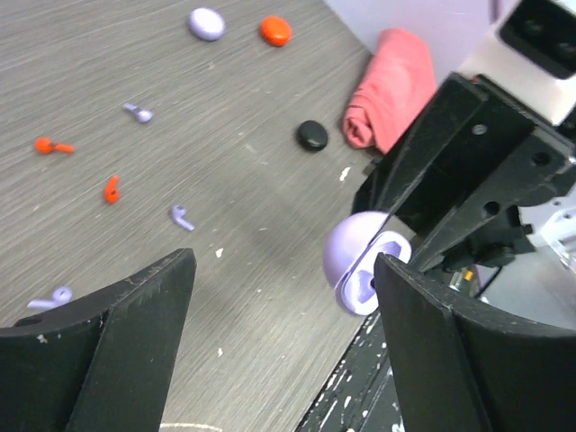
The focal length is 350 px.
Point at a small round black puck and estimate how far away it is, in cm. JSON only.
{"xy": [310, 134], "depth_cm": 50.7}
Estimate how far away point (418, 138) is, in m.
0.189
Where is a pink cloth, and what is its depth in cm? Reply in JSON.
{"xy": [397, 87], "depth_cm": 58.7}
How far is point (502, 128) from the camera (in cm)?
18.4
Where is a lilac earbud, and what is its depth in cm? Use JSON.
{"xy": [63, 294], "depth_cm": 31.4}
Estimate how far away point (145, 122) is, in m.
0.420
